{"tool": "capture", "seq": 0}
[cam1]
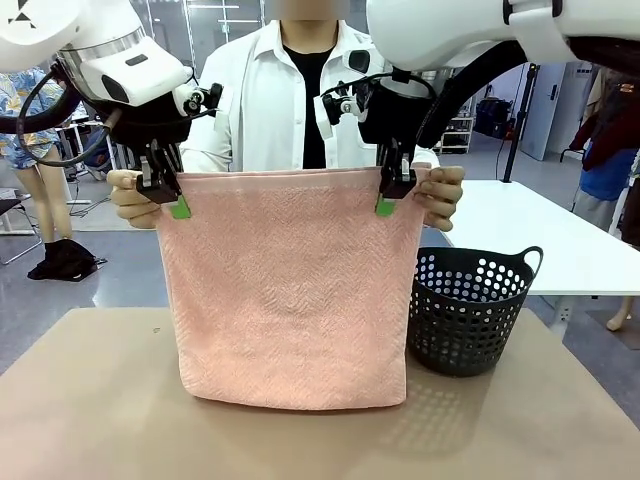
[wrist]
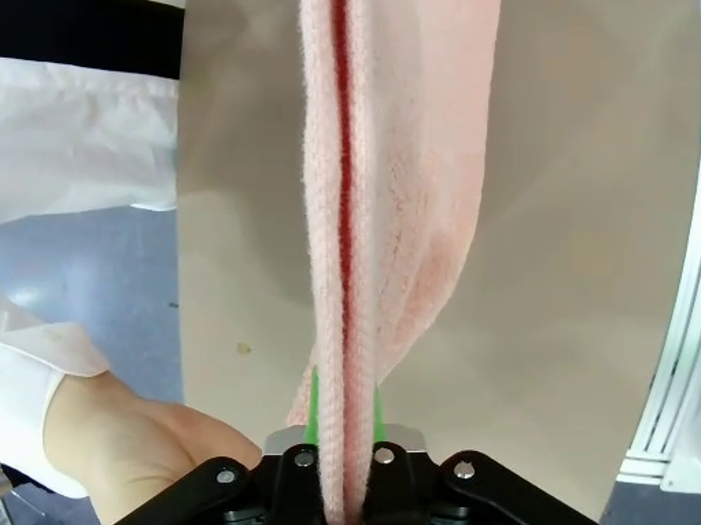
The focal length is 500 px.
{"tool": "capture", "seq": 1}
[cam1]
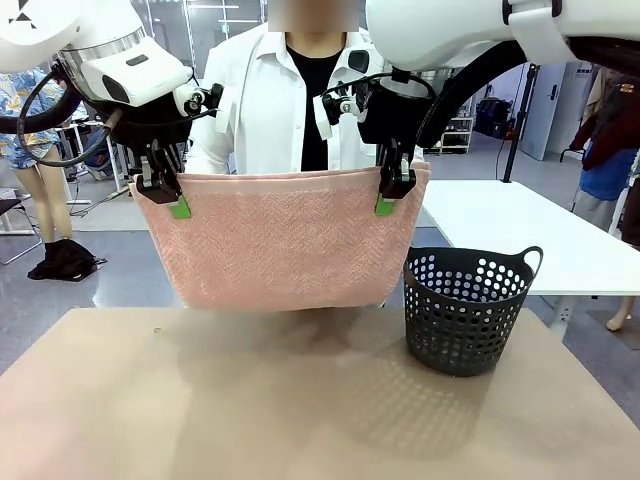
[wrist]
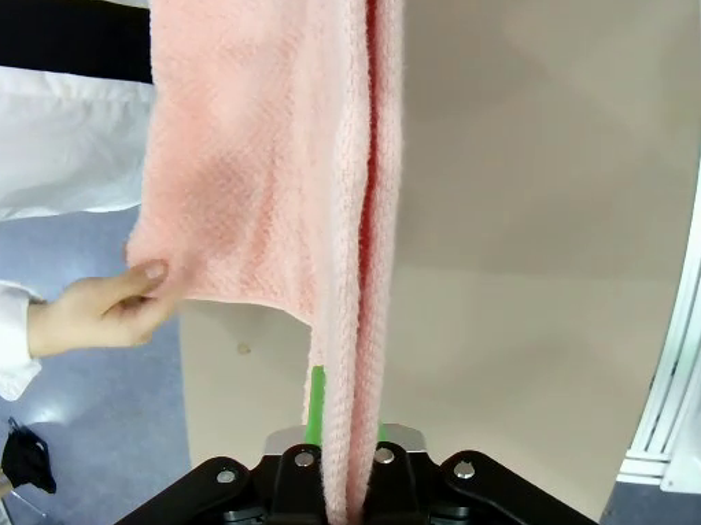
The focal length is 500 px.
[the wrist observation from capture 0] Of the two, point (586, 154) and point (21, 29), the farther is point (586, 154).
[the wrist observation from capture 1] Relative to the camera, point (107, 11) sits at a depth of 43 cm.
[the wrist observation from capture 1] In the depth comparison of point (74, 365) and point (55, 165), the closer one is point (55, 165).
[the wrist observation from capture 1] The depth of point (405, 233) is 53 cm.
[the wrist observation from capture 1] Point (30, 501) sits 253 cm from the camera.
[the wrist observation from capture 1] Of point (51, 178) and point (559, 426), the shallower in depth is point (51, 178).
